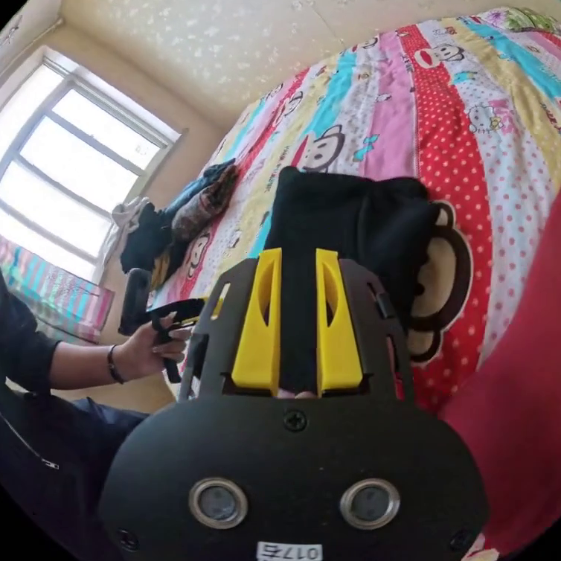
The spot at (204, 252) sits twenty-five inches from the camera.
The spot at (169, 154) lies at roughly fifty-three inches from the camera.
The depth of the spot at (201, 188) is twenty-six inches.
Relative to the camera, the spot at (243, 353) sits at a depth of three inches.
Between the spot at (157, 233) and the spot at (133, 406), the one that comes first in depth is the spot at (157, 233).
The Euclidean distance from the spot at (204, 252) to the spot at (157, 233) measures twelve inches.
